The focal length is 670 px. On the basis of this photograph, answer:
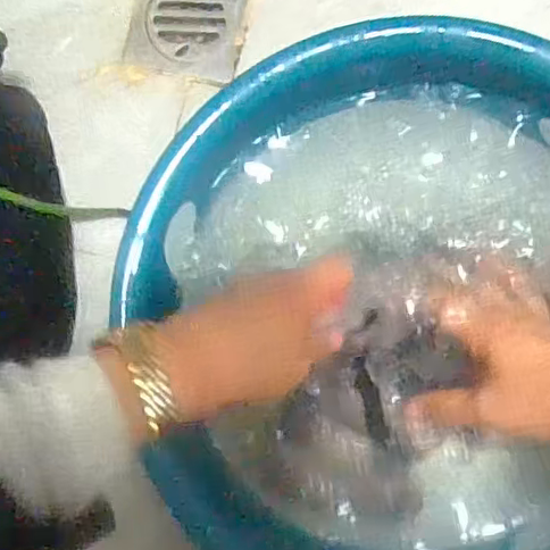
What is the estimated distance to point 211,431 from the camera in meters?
0.46

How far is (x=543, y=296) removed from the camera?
443 millimetres

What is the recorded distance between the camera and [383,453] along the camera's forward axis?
467 millimetres

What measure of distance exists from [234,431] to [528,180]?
10.33 inches

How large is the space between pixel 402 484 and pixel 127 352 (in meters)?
0.26

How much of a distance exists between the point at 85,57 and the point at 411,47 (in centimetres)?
28.4

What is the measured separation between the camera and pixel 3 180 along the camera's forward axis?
0.48m

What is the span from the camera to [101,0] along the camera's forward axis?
57.2 cm

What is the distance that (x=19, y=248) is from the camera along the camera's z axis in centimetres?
50.0

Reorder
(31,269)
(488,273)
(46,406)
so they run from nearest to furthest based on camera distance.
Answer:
(46,406)
(488,273)
(31,269)

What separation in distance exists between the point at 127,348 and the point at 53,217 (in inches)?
10.51

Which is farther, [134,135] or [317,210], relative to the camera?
[134,135]

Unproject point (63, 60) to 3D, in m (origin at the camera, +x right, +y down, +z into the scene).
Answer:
(-0.179, -0.180, 0.563)

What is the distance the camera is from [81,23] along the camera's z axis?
56.7 centimetres

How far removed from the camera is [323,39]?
430 millimetres

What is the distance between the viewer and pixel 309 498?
1.527 ft

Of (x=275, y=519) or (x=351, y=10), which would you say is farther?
(x=351, y=10)

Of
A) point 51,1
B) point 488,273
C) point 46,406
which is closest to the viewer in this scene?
point 46,406

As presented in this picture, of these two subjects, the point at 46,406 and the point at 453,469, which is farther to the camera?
the point at 453,469

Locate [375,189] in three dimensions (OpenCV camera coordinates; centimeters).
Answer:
(6.9, -5.8, 45.7)

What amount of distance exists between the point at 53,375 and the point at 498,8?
476 millimetres

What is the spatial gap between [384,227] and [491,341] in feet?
0.34

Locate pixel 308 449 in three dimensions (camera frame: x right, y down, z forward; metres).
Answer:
(0.024, 0.123, 0.469)
